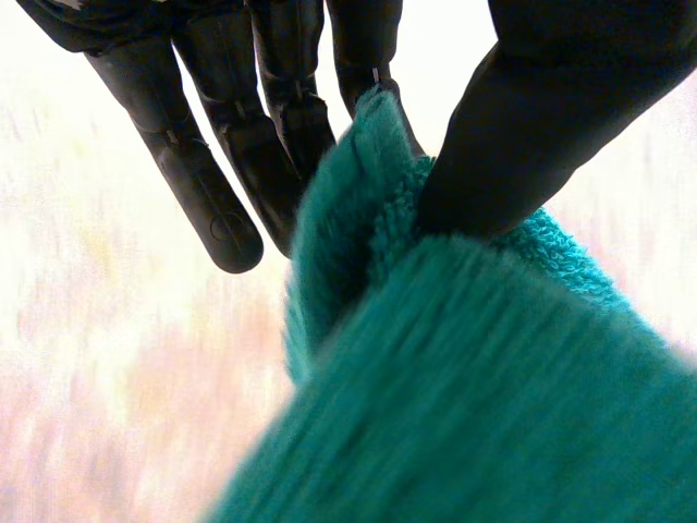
depth order the spot at (x=642, y=137) vs the spot at (x=173, y=222) - farther ... the spot at (x=642, y=137)
the spot at (x=149, y=242) z distance from camera ... 0.489 meters
sensor-to-spot at (x=630, y=201) distance ... 0.580 meters
range to the spot at (x=149, y=239) ... 0.490 meters
